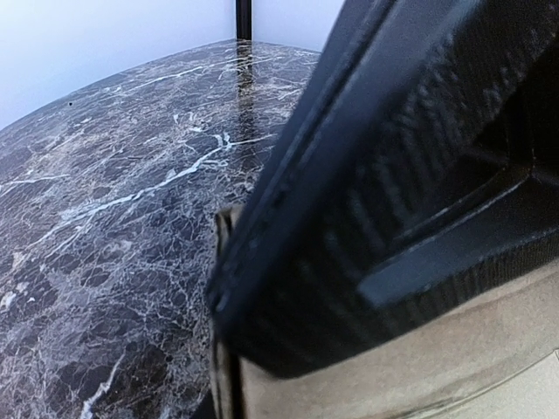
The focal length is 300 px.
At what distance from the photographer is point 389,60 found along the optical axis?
2.5cm

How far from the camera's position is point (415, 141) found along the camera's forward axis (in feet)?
0.07

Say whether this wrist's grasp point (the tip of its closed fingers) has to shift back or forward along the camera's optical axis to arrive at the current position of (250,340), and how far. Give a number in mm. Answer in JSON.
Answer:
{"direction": "back", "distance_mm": 60}

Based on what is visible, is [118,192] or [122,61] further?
[122,61]

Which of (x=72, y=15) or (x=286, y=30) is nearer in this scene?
(x=72, y=15)

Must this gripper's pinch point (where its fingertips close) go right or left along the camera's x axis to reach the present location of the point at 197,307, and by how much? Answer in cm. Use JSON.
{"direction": "left", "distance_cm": 4.0}

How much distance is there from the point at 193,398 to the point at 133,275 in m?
0.08

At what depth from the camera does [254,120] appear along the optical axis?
0.971 feet

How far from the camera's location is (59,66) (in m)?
0.39

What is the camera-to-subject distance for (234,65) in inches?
17.78

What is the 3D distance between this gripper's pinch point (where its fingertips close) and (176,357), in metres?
0.06

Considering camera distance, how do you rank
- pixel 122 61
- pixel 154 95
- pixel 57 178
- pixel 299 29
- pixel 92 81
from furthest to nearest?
pixel 299 29
pixel 122 61
pixel 92 81
pixel 154 95
pixel 57 178

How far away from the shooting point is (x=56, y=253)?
164mm

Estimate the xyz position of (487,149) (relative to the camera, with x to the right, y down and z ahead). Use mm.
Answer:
(47, -14, 53)

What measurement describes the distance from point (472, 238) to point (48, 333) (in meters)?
0.19

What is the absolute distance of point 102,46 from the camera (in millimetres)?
438

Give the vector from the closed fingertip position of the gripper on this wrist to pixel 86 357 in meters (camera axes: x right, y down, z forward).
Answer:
(-0.096, 0.019, 0.025)

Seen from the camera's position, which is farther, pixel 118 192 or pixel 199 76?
pixel 199 76

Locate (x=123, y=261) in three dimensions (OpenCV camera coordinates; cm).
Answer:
(-8.9, 3.0, 16.3)

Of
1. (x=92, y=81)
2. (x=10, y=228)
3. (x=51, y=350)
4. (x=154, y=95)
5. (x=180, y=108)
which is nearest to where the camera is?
(x=51, y=350)

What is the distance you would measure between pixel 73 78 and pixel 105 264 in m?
0.46

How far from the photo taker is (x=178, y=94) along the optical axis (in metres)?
0.36

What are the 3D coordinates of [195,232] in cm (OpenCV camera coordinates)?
(-4.8, 1.3, 18.2)

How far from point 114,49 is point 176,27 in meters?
0.15

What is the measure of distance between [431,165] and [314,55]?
0.58 m

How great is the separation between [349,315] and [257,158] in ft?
0.72

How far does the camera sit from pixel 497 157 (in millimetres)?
51
